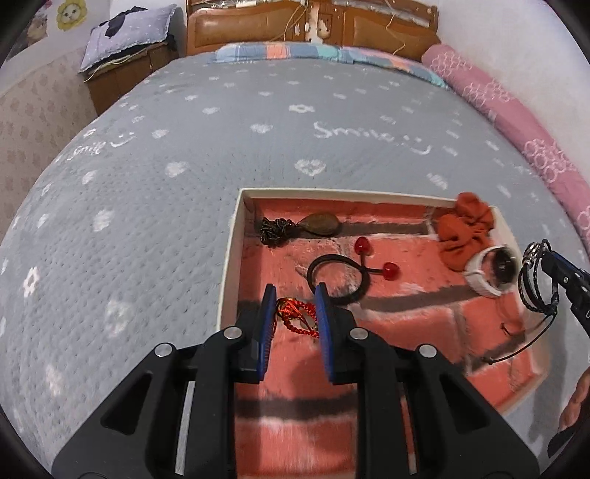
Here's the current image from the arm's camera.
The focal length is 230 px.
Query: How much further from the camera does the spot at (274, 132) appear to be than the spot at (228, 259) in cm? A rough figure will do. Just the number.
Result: 18
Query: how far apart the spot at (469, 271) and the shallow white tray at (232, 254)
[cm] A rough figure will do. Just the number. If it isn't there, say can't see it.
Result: 22
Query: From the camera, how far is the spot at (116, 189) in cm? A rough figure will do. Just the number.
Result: 25
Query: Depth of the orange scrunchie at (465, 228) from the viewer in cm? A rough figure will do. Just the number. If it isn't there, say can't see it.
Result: 19
